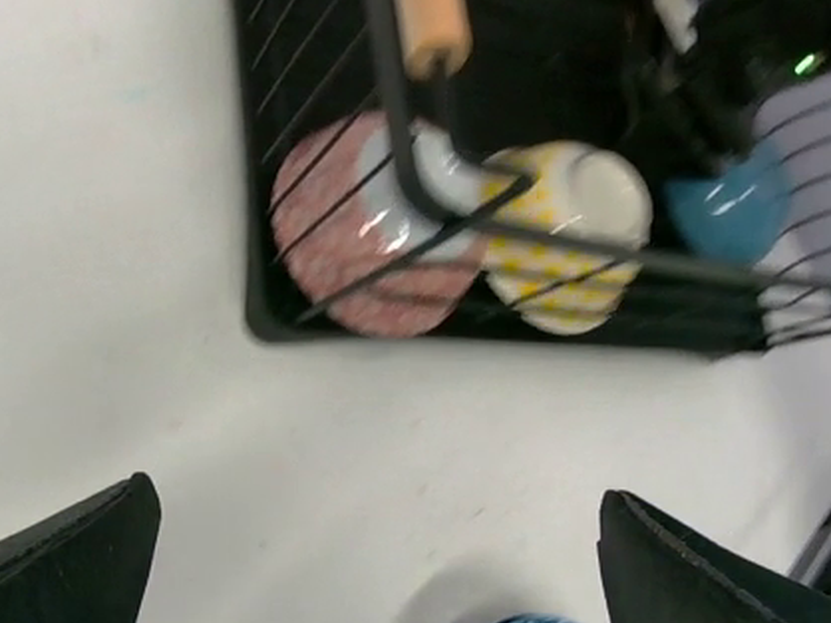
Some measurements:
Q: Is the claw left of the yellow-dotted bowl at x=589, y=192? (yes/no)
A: Yes.
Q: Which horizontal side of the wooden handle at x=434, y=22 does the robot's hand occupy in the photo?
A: left
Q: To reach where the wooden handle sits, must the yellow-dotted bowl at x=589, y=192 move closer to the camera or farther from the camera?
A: closer
